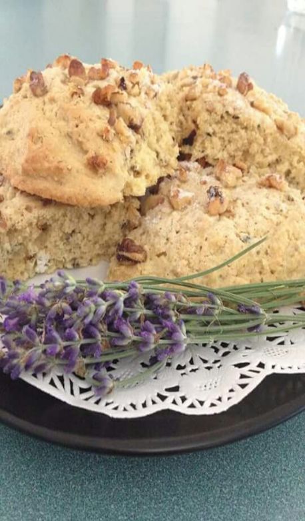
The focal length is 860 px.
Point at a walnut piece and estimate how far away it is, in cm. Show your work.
Position in the image: (130, 252)
Opposite edges: (116, 247), (146, 258)
Apparent size = sqrt((146 - 116)**2 + (258 - 247)**2) = 32 px
True size ~ 1.5 cm
Distance from the camera = focal length * true size / apparent size = 860 * 1.5 / 32 = 40.3 cm
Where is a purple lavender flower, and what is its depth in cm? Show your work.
Position in the image: (147, 336)
Opposite edges: (144, 352), (148, 320)
Apparent size = sqrt((148 - 144)**2 + (352 - 320)**2) = 32 px
True size ~ 1.2 cm
Distance from the camera = focal length * true size / apparent size = 860 * 1.2 / 32 = 32.2 cm
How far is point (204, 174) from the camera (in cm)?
42.0
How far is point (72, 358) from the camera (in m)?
0.328
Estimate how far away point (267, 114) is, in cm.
42.8
